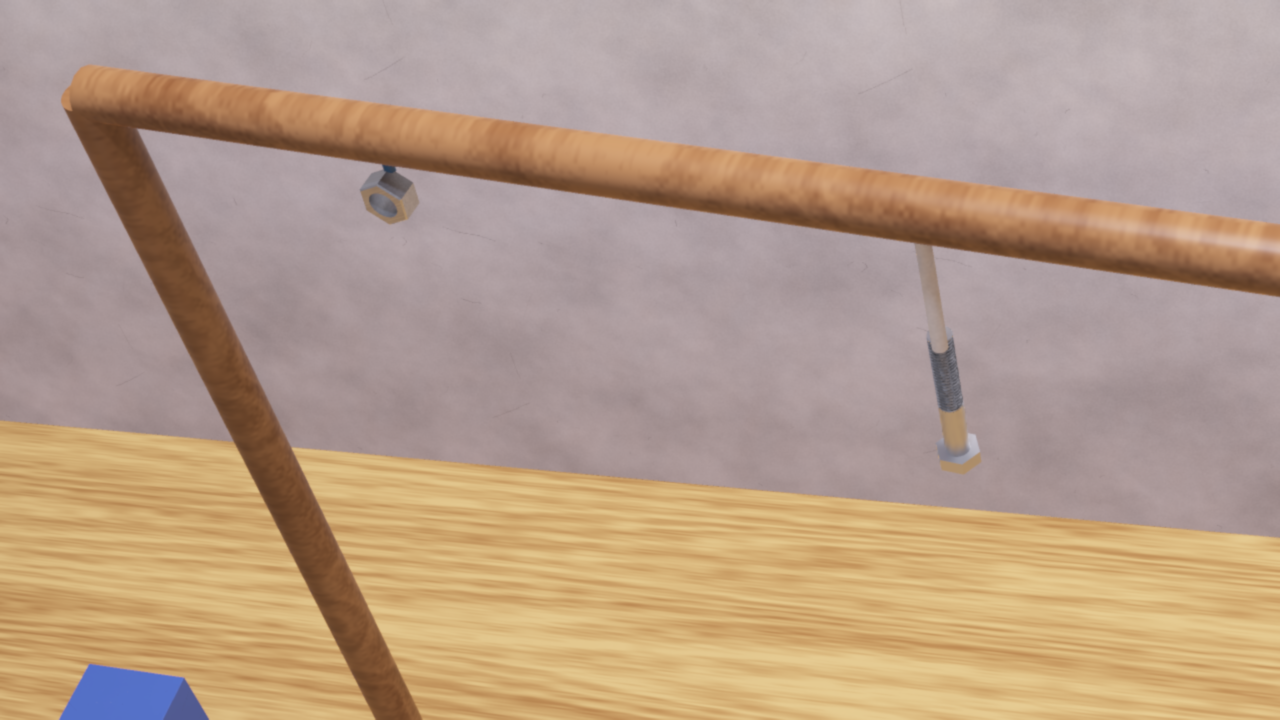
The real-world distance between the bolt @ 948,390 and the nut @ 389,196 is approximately 4.5 inches.
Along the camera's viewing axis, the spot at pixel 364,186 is 17.2 inches out.
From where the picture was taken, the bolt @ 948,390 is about 16.4 inches away.
